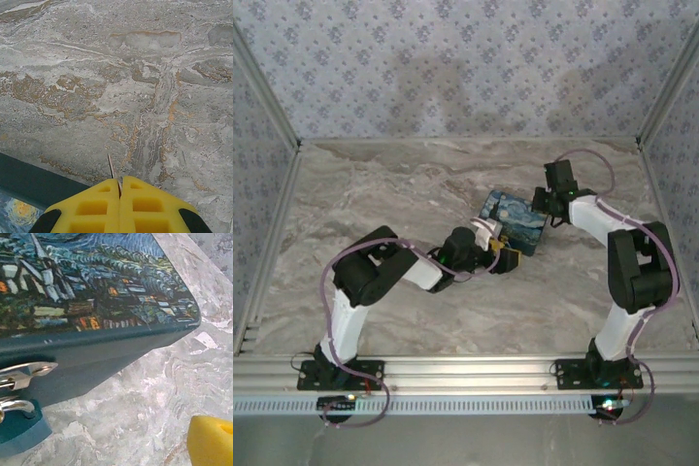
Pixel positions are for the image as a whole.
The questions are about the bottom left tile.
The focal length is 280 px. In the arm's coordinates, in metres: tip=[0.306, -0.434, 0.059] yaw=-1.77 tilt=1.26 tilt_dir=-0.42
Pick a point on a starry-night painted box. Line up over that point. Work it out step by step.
Starry-night painted box: at (21, 261)
Going straight down, the gripper lands at: (27, 462)
Error right in the image ≈ -0.040 m
Error up in the image ≈ 0.025 m
Image right, in the arm's axes = (cos(yaw), sin(yaw)) = (cos(-1.77), sin(-1.77)) = (-0.198, -0.980)
Image up, in the arm's axes = (-sin(yaw), cos(yaw)) = (0.980, -0.198)
Move = error right × image right + error up × image up = -0.040 × (-0.198, -0.980) + 0.025 × (0.980, -0.198) = (0.032, 0.034) m
Target = tip + move = (0.306, -0.434) + (0.032, 0.034) = (0.338, -0.400) m
Length of the move = √(0.032² + 0.034²) = 0.047 m
Lined up already (within 0.02 m)? 0.047 ≥ 0.02, so no
